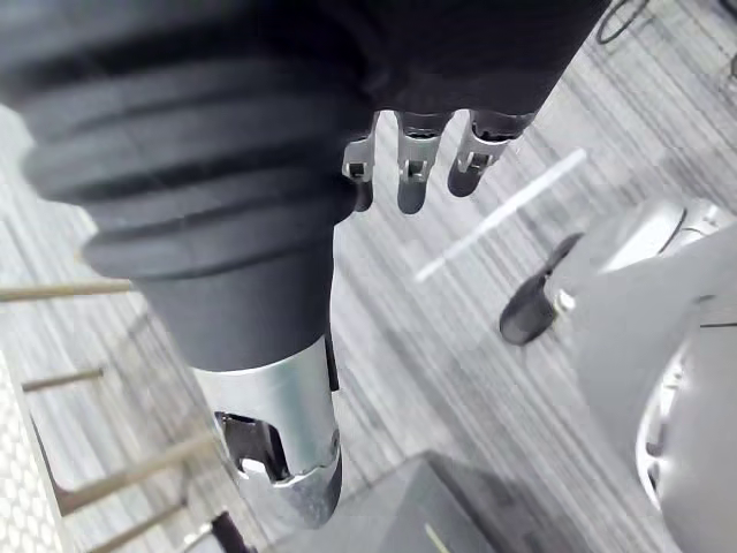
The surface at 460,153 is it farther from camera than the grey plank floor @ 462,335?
No.

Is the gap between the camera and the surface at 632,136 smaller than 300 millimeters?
No.

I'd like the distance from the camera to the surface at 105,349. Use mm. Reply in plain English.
Looking through the camera, the surface at 105,349 is about 883 millimeters away.

